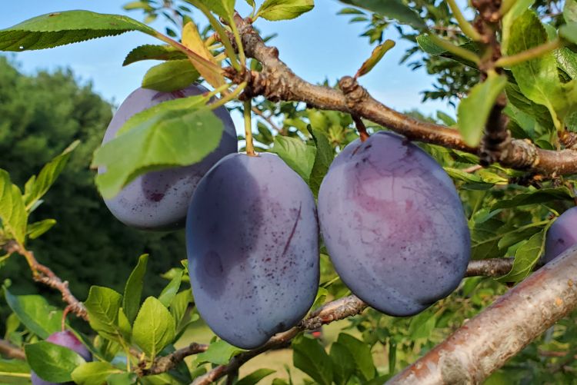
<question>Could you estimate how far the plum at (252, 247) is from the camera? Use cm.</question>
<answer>Approx. 25.7 cm</answer>
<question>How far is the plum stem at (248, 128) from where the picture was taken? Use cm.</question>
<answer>Approx. 27.1 cm</answer>
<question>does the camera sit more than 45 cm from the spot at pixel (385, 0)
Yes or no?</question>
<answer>No</answer>
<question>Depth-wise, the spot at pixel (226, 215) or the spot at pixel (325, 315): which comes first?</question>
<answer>The spot at pixel (226, 215)</answer>
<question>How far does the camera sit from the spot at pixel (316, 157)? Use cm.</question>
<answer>Approx. 33.4 cm</answer>
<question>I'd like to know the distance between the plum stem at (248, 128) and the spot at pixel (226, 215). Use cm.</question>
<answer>Approx. 3.1 cm</answer>
